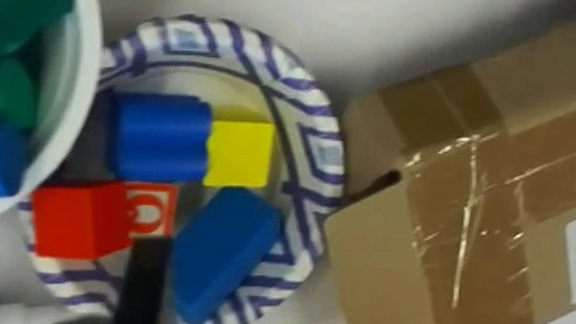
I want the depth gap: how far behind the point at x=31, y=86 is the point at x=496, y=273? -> approx. 10.1 centimeters
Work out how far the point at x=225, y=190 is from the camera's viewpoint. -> approx. 38.0 centimeters
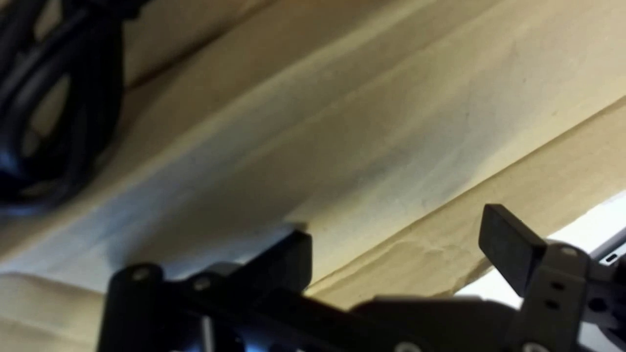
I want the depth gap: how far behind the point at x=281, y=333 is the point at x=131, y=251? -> approx. 2.4 centimeters
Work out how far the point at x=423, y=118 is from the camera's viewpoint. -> approx. 12.8 centimeters
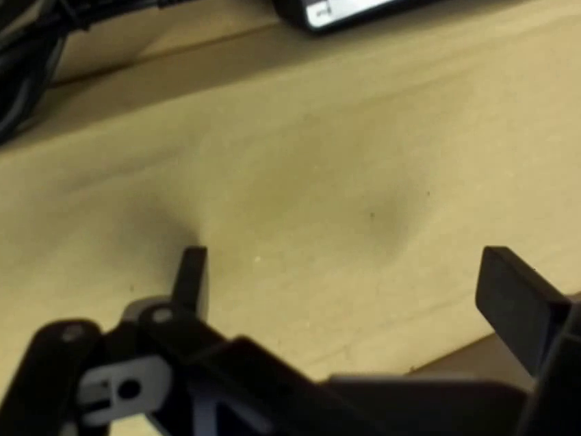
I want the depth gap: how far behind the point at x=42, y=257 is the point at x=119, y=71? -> approx. 2.4 centimeters
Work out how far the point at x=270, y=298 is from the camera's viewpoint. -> approx. 17.2 centimeters
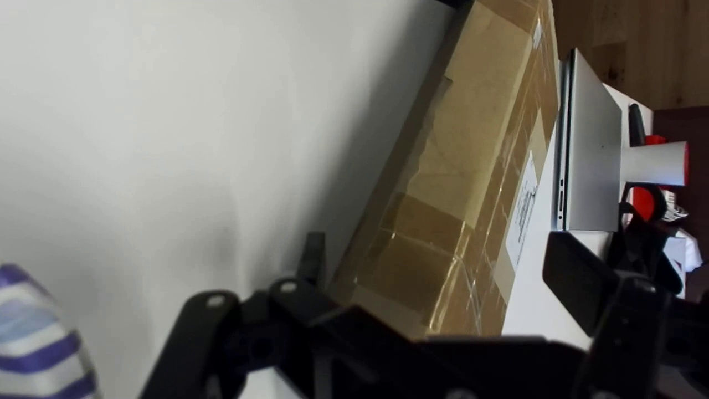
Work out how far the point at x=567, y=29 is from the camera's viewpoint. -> approx. 165.8 centimeters
